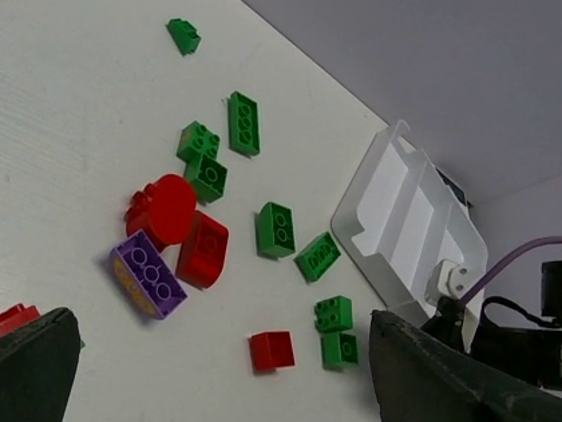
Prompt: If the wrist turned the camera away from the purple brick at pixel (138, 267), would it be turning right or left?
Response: Right.

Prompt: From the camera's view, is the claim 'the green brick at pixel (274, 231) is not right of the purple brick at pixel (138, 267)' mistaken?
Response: Yes.

